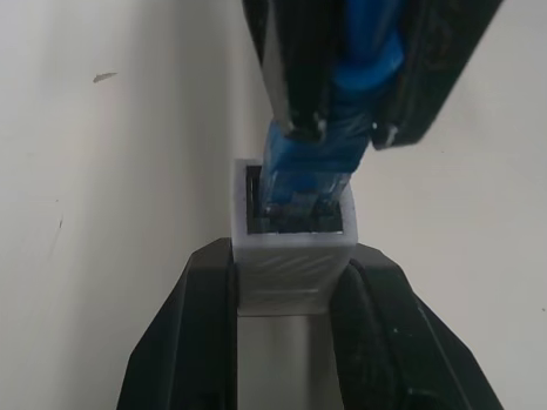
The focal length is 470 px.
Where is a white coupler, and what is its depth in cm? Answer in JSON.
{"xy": [294, 242], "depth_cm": 7.6}
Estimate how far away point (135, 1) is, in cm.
14.7
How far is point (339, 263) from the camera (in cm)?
8.0
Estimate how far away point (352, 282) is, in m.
0.077
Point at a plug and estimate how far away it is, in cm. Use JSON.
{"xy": [308, 180], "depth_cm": 6.8}
